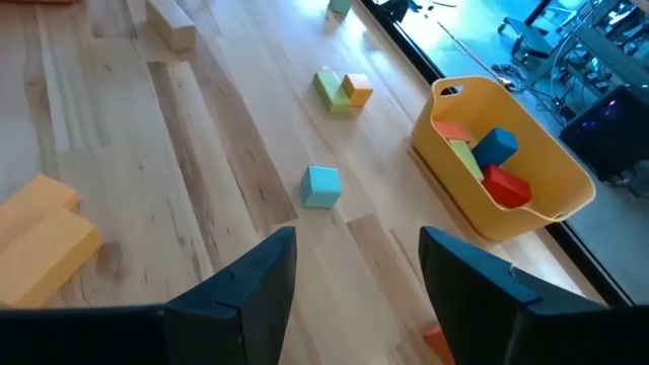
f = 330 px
Which image half, right or left, should the arm drop a lid in so it shares a side with the orange block at (51, 251)? left
Which of the orange block at (51, 251) or the teal cube at (320, 186) could the wrist camera touch with a longer straight move? the teal cube
If a flash went off at the camera, which object would its light reach last, the teal cube at (320, 186) or the orange block at (51, 251)? the teal cube
If this image were projected onto a see-through screen, is the red bar block at (436, 345) on the right or left for viewers on the projector's side? right
